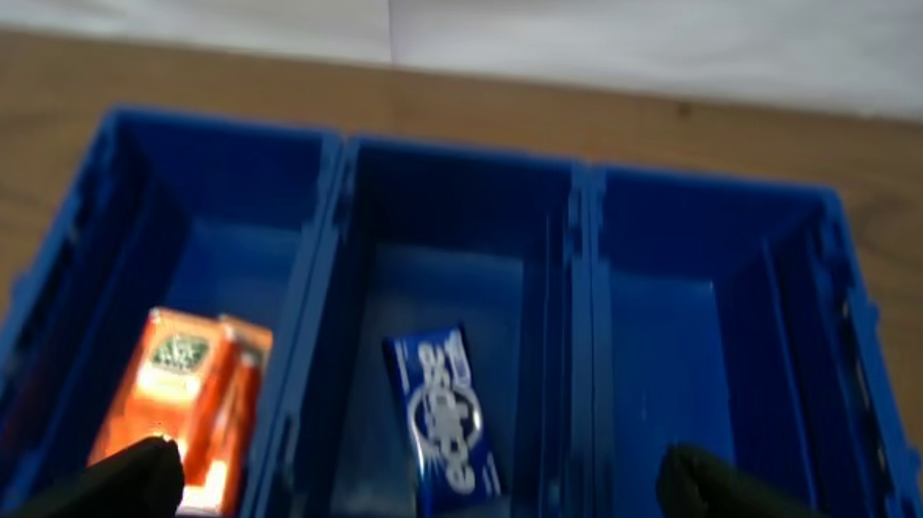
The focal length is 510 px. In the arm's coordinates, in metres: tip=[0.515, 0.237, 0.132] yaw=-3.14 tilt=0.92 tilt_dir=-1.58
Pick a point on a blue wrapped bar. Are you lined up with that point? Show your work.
Blue wrapped bar: at (444, 420)
Going straight down, the gripper lands at: (418, 480)
Offset right in the picture ~ 0.010 m
Offset up in the picture ~ 0.024 m
Picture right, in the arm's axes = (cos(yaw), sin(yaw)) = (cos(-3.14), sin(-3.14)) = (-1.000, -0.002)
Picture up, in the arm's axes = (-sin(yaw), cos(yaw)) = (0.002, -1.000)
Move = offset right * picture right + offset up * picture up = 0.010 * (-1.000, -0.002) + 0.024 * (0.002, -1.000) = (-0.010, -0.024) m
Target = tip + move = (0.515, 0.237) + (-0.010, -0.024) = (0.505, 0.213) m
Distance to move = sqrt((-0.010)**2 + (-0.024)**2) = 0.026 m
Lined up (within 0.02 m)? 0.026 >= 0.02, so no
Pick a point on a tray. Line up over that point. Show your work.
Tray: at (584, 234)
Going straight down, the gripper lands at: (418, 480)
Offset right in the picture ~ 0.059 m
Offset up in the picture ~ 0.085 m
Picture right, in the arm's axes = (cos(yaw), sin(yaw)) = (cos(-3.14), sin(-3.14)) = (-1.000, -0.002)
Picture up, in the arm's axes = (-sin(yaw), cos(yaw)) = (0.002, -1.000)
Move = offset right * picture right + offset up * picture up = 0.059 * (-1.000, -0.002) + 0.085 * (0.002, -1.000) = (-0.059, -0.085) m
Target = tip + move = (0.515, 0.237) + (-0.059, -0.085) = (0.456, 0.152) m
Distance to move = sqrt((-0.059)**2 + (-0.085)**2) = 0.103 m
Already lined up (within 0.02 m)? 0.103 >= 0.02, so no
